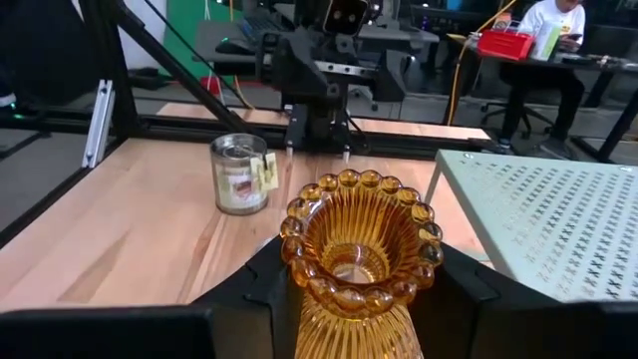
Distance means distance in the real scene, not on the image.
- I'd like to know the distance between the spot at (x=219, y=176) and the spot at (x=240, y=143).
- 5.4 centimeters.
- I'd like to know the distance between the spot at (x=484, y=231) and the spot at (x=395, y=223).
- 18.3 centimeters.
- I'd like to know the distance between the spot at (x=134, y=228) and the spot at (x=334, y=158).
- 34.9 centimeters.
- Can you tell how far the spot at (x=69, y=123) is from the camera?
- 60.5 centimeters.
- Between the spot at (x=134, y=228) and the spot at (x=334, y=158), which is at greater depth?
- The spot at (x=334, y=158).
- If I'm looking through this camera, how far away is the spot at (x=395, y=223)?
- 8.5 centimeters.
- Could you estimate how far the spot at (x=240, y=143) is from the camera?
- 44.5 centimeters.
